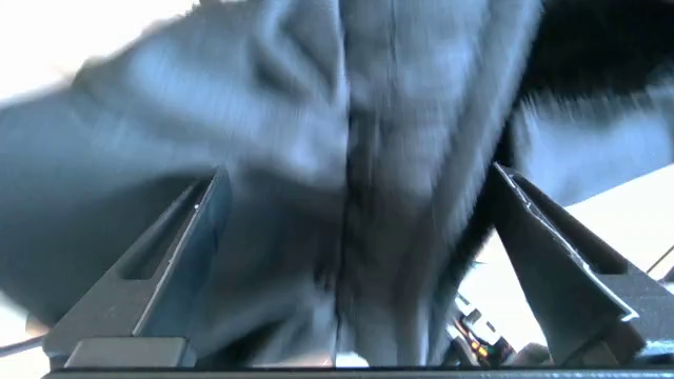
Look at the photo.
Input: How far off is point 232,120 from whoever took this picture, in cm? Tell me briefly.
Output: The depth of point 232,120 is 17.8 cm.
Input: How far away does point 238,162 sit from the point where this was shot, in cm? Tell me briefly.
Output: In camera coordinates, point 238,162 has a depth of 18.3 cm.
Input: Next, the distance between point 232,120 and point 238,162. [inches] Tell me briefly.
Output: The distance from point 232,120 to point 238,162 is 0.9 in.
